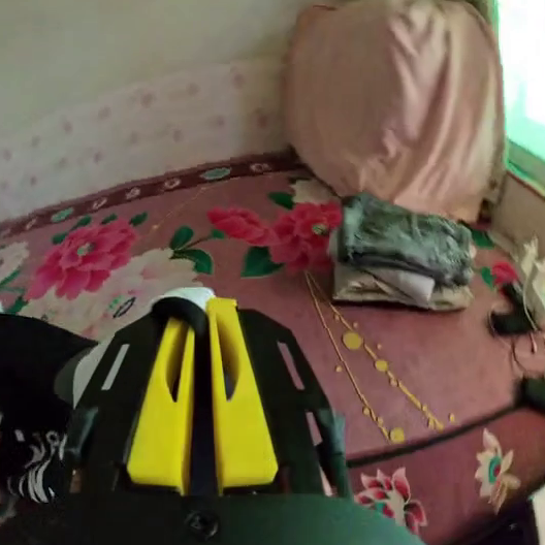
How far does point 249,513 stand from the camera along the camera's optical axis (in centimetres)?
4.3

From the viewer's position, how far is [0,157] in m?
1.395

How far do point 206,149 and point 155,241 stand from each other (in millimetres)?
918

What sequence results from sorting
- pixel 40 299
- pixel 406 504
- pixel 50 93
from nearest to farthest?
pixel 406 504 → pixel 40 299 → pixel 50 93

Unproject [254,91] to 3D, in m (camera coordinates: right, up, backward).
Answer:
(-0.058, 1.135, -1.658)

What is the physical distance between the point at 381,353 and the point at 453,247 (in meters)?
0.379

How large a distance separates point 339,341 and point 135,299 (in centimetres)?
67.9

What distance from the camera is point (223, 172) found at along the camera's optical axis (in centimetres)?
172.7

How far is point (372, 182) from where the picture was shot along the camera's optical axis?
121.0cm

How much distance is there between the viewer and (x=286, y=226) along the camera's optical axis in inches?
48.09

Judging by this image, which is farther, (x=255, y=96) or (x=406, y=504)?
(x=255, y=96)

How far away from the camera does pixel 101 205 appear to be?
1.586 m

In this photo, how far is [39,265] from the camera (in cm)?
115.1

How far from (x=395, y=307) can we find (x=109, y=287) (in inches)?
39.30

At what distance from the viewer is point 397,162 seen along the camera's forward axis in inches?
44.90

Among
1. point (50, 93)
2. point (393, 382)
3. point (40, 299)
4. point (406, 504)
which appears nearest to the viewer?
point (406, 504)

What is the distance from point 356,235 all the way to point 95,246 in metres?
1.166

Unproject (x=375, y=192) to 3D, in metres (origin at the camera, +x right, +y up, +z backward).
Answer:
(0.441, 0.336, -1.199)

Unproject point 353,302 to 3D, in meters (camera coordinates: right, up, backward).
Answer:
(0.247, -0.087, -0.874)

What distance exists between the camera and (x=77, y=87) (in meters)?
1.346

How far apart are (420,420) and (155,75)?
202.8 centimetres

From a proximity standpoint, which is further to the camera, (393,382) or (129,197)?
(129,197)

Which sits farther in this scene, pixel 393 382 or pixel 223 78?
pixel 223 78
